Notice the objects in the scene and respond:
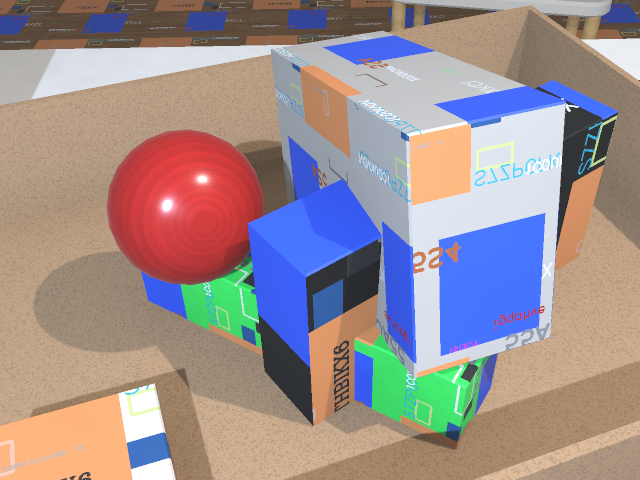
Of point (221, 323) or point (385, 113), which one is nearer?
point (385, 113)

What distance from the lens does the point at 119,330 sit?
379 mm

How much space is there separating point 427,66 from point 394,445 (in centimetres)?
16.4

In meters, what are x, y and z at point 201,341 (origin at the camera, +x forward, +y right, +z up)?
(0.372, -0.059, -0.051)

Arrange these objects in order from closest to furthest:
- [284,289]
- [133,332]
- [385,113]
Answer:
1. [385,113]
2. [284,289]
3. [133,332]

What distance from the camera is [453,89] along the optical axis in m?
0.285

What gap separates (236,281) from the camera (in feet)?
1.119

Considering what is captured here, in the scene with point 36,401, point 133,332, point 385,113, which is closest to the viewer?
point 385,113

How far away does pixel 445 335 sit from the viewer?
0.934 feet

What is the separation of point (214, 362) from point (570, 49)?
28.6 centimetres

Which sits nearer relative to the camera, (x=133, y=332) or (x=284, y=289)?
(x=284, y=289)

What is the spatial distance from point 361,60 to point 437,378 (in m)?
0.146

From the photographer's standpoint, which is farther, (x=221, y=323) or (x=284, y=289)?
(x=221, y=323)

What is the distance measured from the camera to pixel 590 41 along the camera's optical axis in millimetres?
614

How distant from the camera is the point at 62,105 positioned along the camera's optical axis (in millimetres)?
418

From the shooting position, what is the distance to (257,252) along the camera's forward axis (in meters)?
0.300

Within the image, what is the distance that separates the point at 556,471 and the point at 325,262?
0.105 meters

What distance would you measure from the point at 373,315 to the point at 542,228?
0.257ft

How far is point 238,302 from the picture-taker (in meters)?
0.346

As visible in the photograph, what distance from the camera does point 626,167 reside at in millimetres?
434

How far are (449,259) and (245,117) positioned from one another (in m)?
0.230

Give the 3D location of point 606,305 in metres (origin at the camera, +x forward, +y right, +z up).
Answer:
(0.383, 0.147, -0.034)

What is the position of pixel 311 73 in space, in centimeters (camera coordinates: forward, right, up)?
(32.6, -0.4, 7.3)
